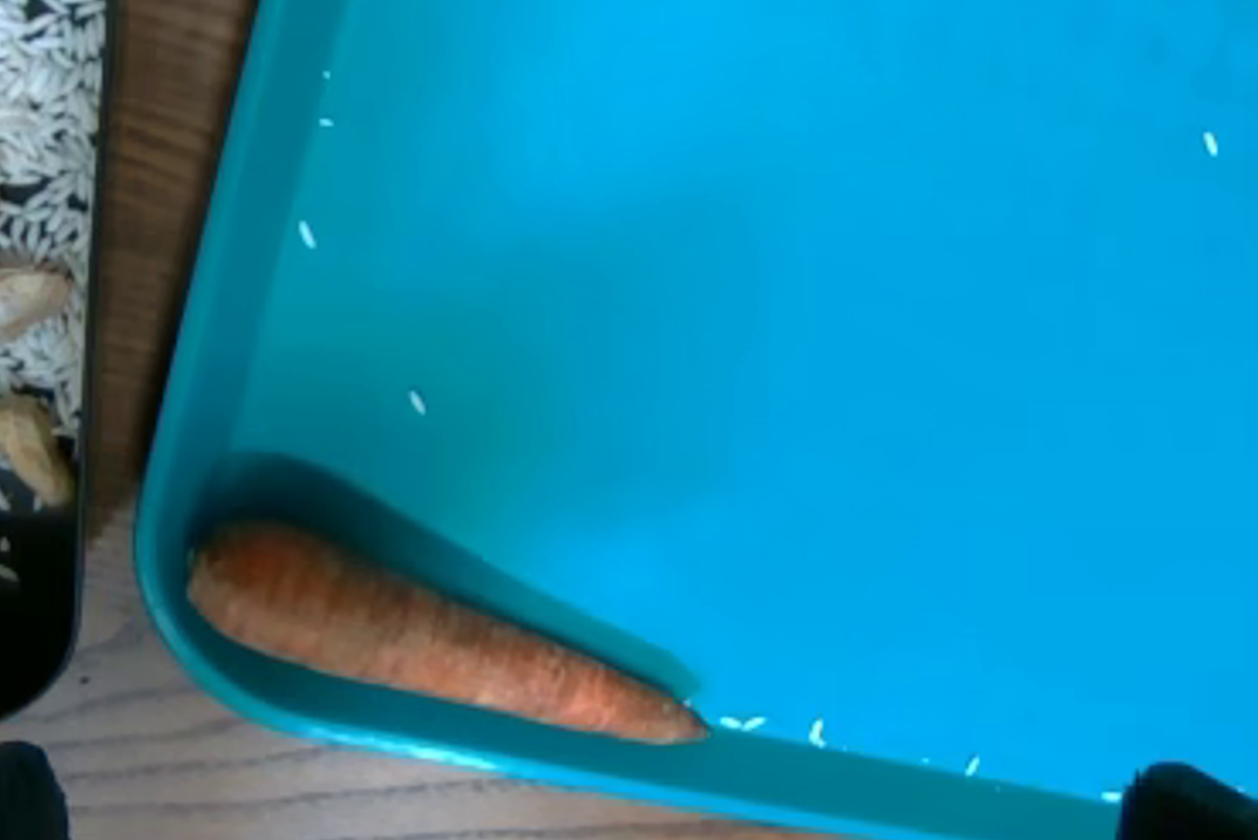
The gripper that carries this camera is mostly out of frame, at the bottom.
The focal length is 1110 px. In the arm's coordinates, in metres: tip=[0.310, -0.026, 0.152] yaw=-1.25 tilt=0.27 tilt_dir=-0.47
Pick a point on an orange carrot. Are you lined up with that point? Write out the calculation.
Orange carrot: at (440, 634)
Where the gripper would land: (450, 380)
Offset right in the picture ≈ -0.005 m
Offset up in the picture ≈ -0.052 m
Picture right, in the arm's axes = (cos(yaw), sin(yaw)) = (cos(-1.25), sin(-1.25)) = (0.315, -0.949)
Picture up, in the arm's axes = (-sin(yaw), cos(yaw)) = (0.949, 0.315)
Move = offset right × picture right + offset up × picture up = -0.005 × (0.315, -0.949) + (-0.052) × (0.949, 0.315) = (-0.051, -0.012) m
Goal = tip + move = (0.310, -0.026) + (-0.051, -0.012) = (0.259, -0.038) m
Distance to move = √((-0.051)² + (-0.012)²) = 0.052 m
Lined up (within 0.02 m)? 0.052 ≥ 0.02, so no
